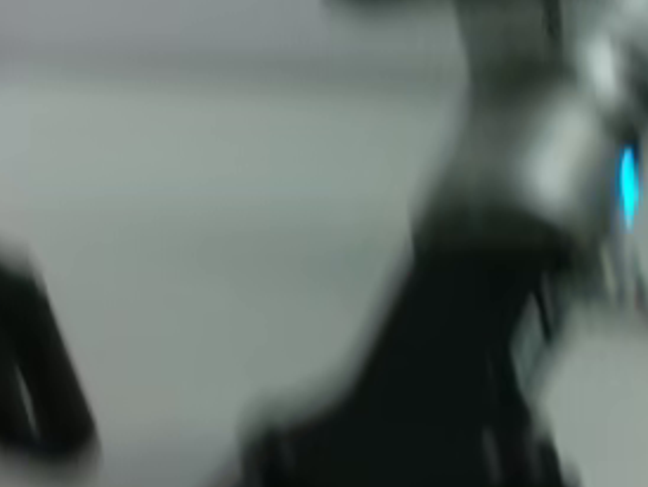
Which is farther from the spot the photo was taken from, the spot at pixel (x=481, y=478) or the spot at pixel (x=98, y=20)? spot at pixel (x=98, y=20)
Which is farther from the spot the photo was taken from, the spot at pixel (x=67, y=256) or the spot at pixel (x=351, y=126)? spot at pixel (x=351, y=126)
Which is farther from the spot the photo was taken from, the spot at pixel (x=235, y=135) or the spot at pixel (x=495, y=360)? spot at pixel (x=235, y=135)
